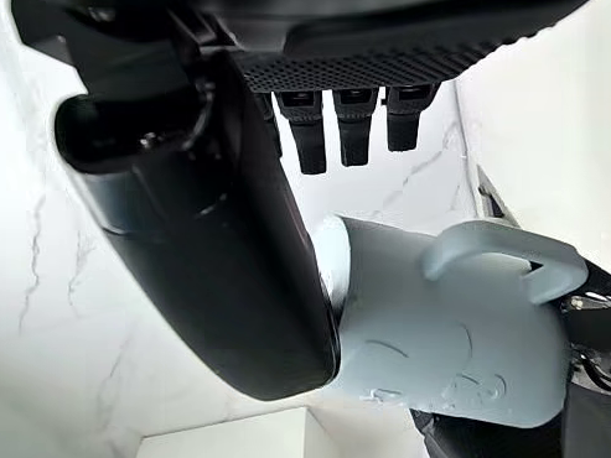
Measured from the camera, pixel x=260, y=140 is 0.06 metres away.
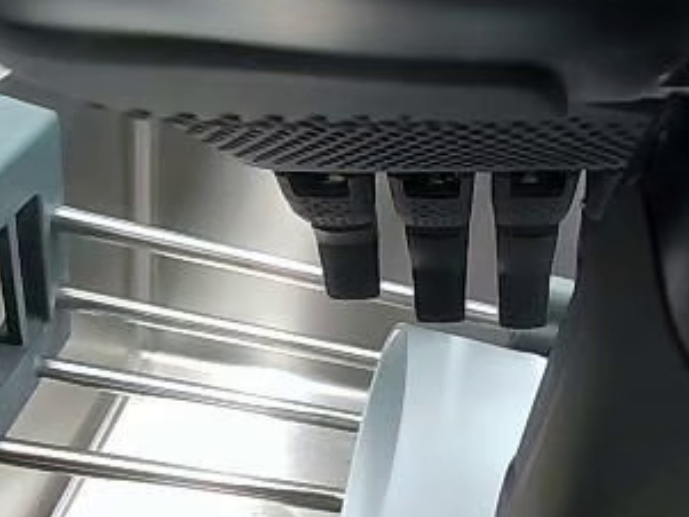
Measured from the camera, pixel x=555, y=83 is 0.06 metres away.
